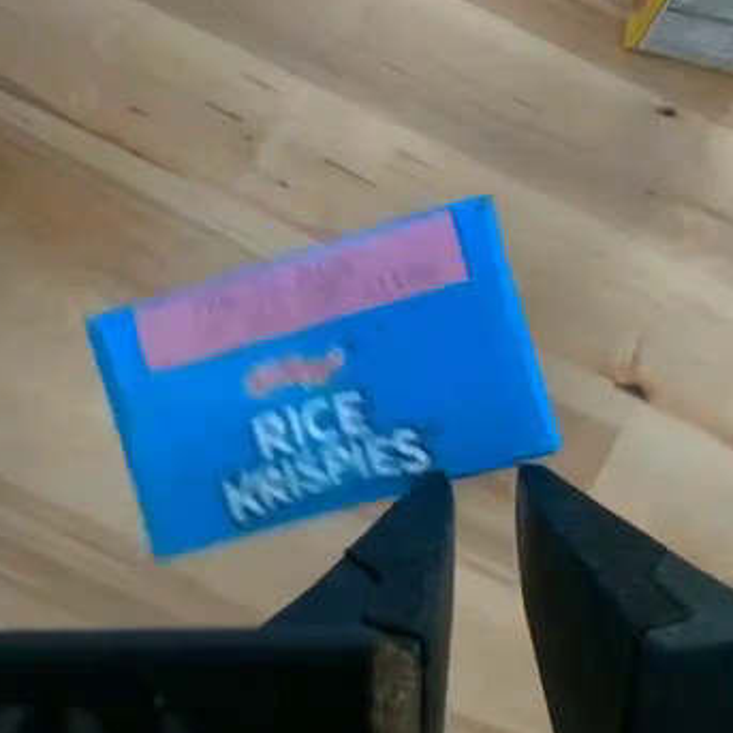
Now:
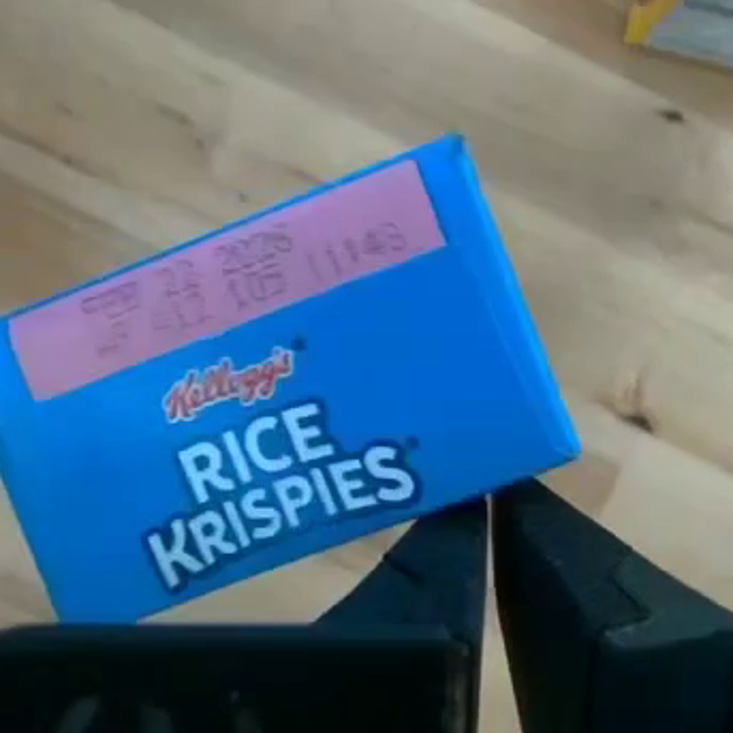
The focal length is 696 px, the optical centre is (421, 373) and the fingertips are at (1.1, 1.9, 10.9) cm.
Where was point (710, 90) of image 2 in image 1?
[702, 89]
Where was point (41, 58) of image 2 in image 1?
[116, 65]
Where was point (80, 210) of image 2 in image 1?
[147, 195]
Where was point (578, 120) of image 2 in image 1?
[580, 116]
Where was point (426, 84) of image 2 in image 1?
[445, 84]
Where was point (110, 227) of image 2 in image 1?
[171, 210]
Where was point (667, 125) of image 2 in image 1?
[662, 120]
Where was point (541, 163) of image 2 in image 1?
[547, 154]
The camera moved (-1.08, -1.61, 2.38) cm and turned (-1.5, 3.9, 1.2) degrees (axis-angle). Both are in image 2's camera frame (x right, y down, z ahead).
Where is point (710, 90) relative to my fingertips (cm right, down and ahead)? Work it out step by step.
Same point in image 1: (702, 89)
Lens distortion: small
With the camera's turn undone = (702, 89) rotated by (1.5, -3.9, -1.2) degrees = (645, 69)
Disparity in x = 645 - 710 = -65 px
Pixels from centre = 645 - 421 = 224 px
Depth = (focal length * move right - pixels from centre * move ahead) / disparity = (696 * (-1.08) - 224 * 2.38) / (-65) = (-751.68 - 533.12) / (-65) = -1284.8 / (-65) = 19.8 cm
Right of the camera ≈ 8.3 cm
Down from the camera ≈ -8.1 cm
Offset = (right, down, depth) - fingertips = (8.3, -8.1, 19.8) - (1.1, 1.9, 10.9) = (7.2, -10.0, 8.9) cm
Between the fingers? no
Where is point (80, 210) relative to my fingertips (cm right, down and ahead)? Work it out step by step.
Same point in image 1: (147, 195)
Lens distortion: small
With the camera's turn undone = (147, 195) rotated by (1.5, -3.9, -1.2) degrees = (84, 176)
Disparity in y = 176 - 210 = -34 px
Pixels from centre = 176 - 373 = -197 px
Depth = (focal length * move down - pixels from centre * move ahead) / disparity = (696 * (-1.61) - (-197) * 2.38) / (-34) = (-1120.56 - (-468.86)) / (-34) = -651.7 / (-34) = 19.2 cm
Right of the camera = (x - centre x) * depth / focal length = (80 - 421) * 19.2 / 696 = -9.4 cm
Down from the camera = (y - centre y) * depth / focal length = (210 - 373) * 19.2 / 696 = -4.5 cm
Offset = (right, down, depth) - fingertips = (-9.4, -4.5, 19.2) - (1.1, 1.9, 10.9) = (-10.5, -6.4, 8.3) cm
Between the fingers? no
